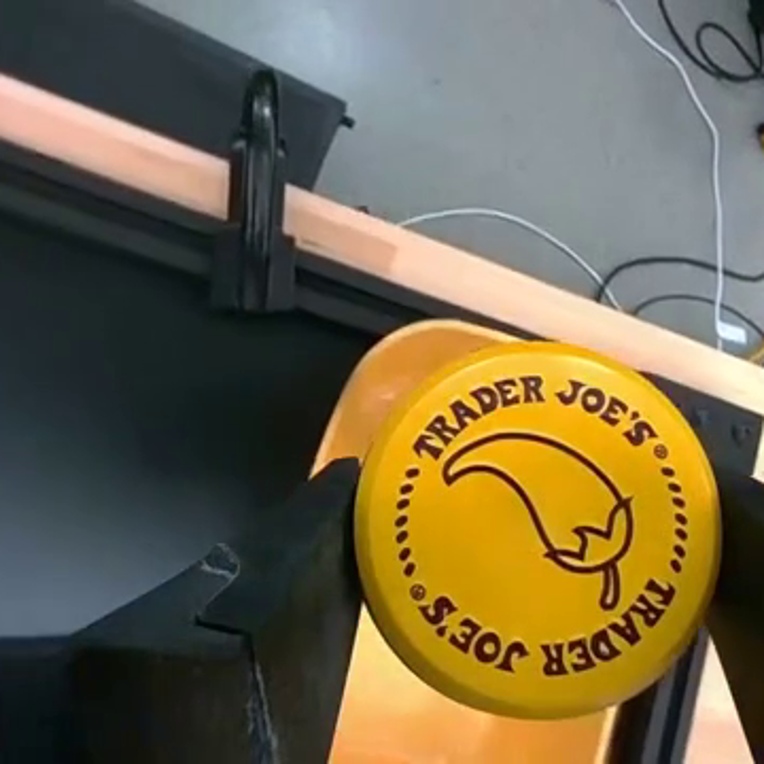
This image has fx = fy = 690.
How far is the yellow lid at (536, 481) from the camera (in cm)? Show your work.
Real size ≈ 4.7 cm
Edges: (536, 342), (536, 716)
Size in pixels = 716 − 342 = 374 px
Distance from the camera = focal length × real size / size in pixels = 690 × 4.7 / 374 = 8.7 cm
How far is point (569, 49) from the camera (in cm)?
126.0
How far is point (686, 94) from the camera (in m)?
1.340
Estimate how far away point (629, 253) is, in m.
1.272
